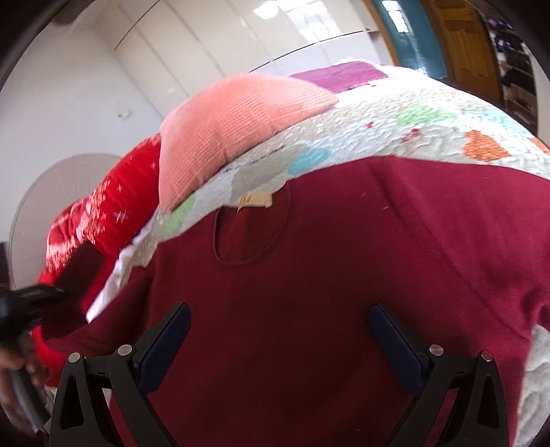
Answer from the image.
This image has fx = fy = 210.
**Question:** Check whether the distance from the camera to the point at (356, 178) exceeds 20 cm. (Y/N)
**Answer:** N

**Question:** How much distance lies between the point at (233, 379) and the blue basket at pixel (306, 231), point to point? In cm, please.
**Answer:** not in this picture

**Question:** Is a purple cloth in the frame? (Y/N)
**Answer:** Y

**Question:** What's the range from the camera to the point at (403, 363)? In cm, please.
**Answer:** 6.5 cm

**Question:** Where in the image can you see the dark red sweater?
**Answer:** (344, 274)

